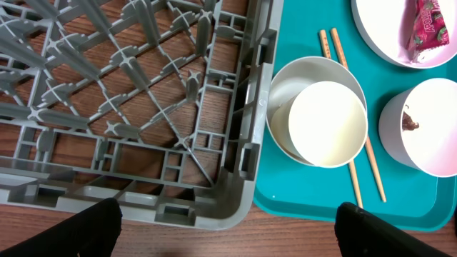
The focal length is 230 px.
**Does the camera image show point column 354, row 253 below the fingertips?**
Yes.

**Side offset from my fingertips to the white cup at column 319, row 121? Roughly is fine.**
0.08 metres right.

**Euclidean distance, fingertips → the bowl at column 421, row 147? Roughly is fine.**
0.33 metres.

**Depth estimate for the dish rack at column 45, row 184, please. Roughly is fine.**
0.17 metres.

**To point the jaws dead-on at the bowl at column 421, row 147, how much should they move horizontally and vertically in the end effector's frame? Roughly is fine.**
0.26 metres right, 0.08 metres down.

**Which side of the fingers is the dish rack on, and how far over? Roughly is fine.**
0.14 metres left.

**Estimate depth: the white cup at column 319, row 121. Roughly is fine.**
0.21 metres.

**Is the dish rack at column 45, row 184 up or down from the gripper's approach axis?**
Down.

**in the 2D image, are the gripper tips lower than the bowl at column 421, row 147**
Yes.

